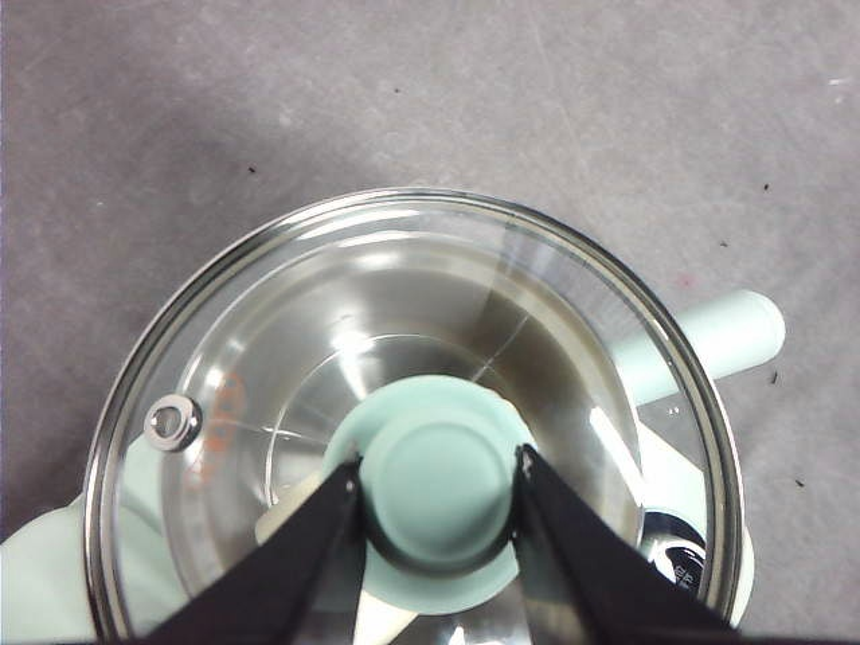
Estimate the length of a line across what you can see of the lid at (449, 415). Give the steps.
Real span ≈ 15.2 cm
Opposite edges: (104, 415), (722, 415)
Span in pixels = 722 - 104 = 618 px
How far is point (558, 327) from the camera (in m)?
0.171
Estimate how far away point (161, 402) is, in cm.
14.6
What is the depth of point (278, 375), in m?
0.169
